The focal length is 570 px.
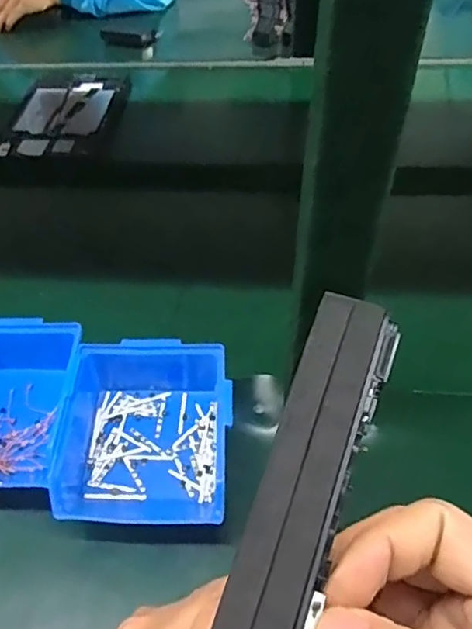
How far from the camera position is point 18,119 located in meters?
0.839

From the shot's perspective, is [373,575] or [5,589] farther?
[5,589]

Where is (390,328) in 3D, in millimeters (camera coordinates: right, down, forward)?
(52, 5, 198)

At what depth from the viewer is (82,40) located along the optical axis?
3.676 ft

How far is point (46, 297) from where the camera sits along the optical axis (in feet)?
2.048

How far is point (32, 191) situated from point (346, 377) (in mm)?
693

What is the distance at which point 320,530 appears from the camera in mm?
172

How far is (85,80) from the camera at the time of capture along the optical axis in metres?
0.906

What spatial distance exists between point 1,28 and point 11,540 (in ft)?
3.300

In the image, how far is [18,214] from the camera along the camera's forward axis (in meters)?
0.770

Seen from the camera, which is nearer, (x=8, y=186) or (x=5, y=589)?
(x=5, y=589)

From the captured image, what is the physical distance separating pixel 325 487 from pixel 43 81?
0.927 m

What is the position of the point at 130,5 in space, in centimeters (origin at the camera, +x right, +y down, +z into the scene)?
(-20.4, -59.8, 108.3)

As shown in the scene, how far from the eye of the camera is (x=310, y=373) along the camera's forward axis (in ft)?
0.626

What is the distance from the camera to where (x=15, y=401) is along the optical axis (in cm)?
49.4

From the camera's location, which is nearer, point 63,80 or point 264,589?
point 264,589

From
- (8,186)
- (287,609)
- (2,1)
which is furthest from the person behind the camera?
(2,1)

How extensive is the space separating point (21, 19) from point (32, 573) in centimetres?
103.1

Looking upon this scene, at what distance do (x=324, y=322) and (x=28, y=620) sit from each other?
32.7 centimetres

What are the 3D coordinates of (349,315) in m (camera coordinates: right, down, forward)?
(0.038, 0.000, 0.198)

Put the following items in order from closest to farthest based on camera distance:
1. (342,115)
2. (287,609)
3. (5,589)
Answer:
1. (287,609)
2. (342,115)
3. (5,589)

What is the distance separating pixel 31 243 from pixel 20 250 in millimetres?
18

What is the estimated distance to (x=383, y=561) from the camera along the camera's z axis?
17.7cm
